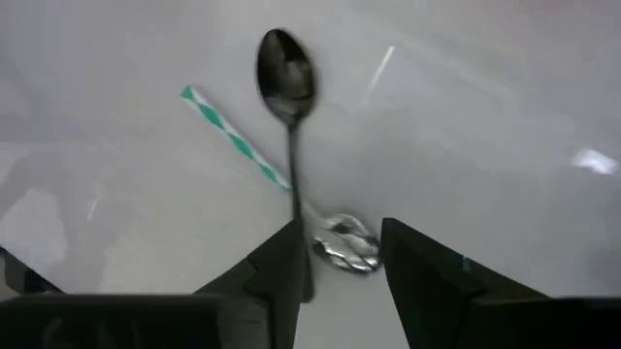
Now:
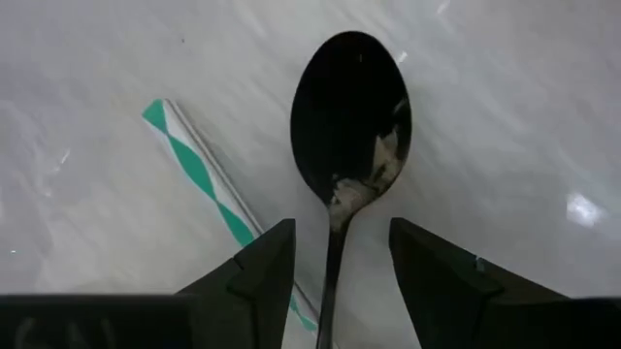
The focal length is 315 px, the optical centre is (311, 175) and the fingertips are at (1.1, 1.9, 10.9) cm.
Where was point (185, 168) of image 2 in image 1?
[210, 119]
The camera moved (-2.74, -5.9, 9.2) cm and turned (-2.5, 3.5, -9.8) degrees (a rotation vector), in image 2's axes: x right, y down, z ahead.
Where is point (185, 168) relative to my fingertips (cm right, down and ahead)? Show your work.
Match in image 1: (210, 119)
Lens distortion: small
Corrected for the turn = (210, 119) rotated by (2.5, -3.5, 9.8) degrees = (200, 85)
Parallax in y = 85 - 168 = -83 px
Pixels from centre = 85 - 175 = -90 px
Depth = (focal length * move down - pixels from centre * move ahead) / parallax = (315 * (-5.9) - (-90) * 9.2) / (-83) = (-1858.5 - (-828)) / (-83) = -1030.5 / (-83) = 12.4 cm
Right of the camera = (x - centre x) * depth / focal length = (185 - 311) * 12.4 / 315 = -5.0 cm
Down from the camera = (y - centre y) * depth / focal length = (168 - 175) * 12.4 / 315 = -0.3 cm
From the fingertips = (right, down, depth) - fingertips = (-5.0, -0.3, 12.4) - (1.1, 1.9, 10.9) = (-6.1, -2.2, 1.5) cm
Is that point where the fingertips would close? no
